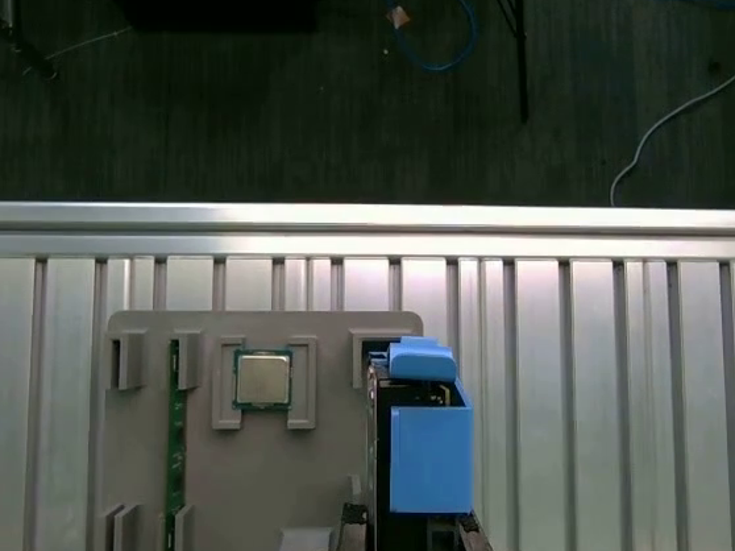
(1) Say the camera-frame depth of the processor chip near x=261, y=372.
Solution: Close to 32.9 centimetres.
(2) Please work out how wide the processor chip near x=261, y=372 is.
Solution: I'd put it at 3.5 centimetres.
